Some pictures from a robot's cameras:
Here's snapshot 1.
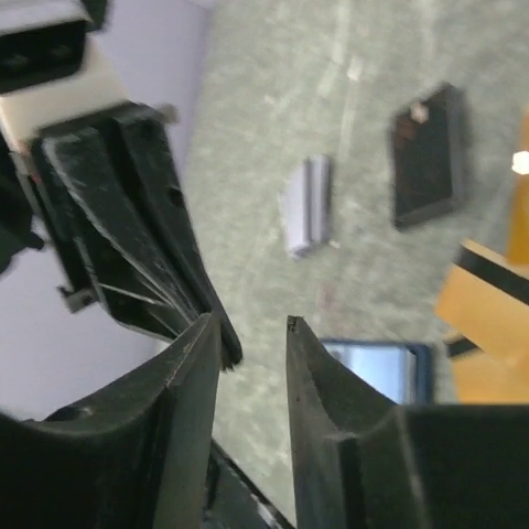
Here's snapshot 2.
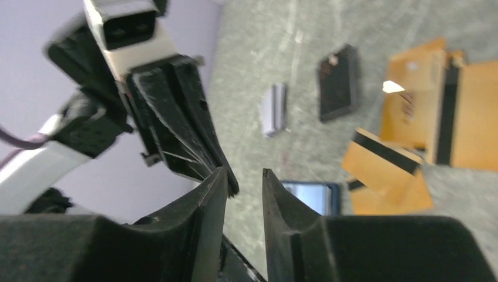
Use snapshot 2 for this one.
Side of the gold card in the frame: right.
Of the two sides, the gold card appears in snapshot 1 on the right.
